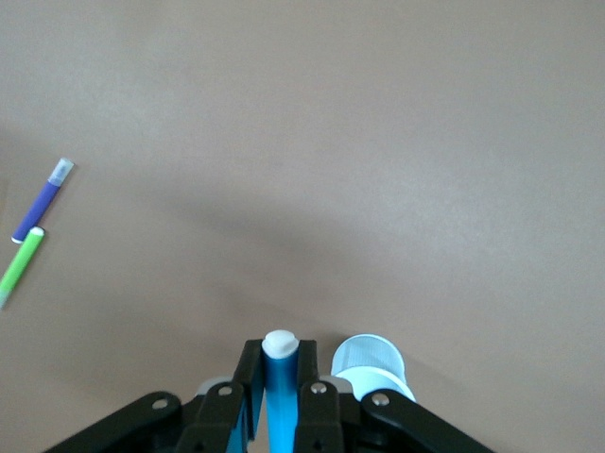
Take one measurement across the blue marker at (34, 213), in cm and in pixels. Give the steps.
Actual span ≈ 13.1 cm
Opposite edges: (16, 243), (68, 161)
Apparent span = √((68 - 16)² + (243 - 161)²) = 97 px
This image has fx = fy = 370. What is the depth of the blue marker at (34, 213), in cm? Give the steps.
Distance = focal length × actual span / apparent span = 370 × 13.1 / 97 = 50.0 cm
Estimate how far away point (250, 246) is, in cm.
44.0
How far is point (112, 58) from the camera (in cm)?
46.2
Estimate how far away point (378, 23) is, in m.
0.409
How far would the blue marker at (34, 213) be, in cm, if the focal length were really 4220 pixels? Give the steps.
Distance = focal length × actual span / apparent span = 4220 × 13.1 / 97 = 569.9 cm
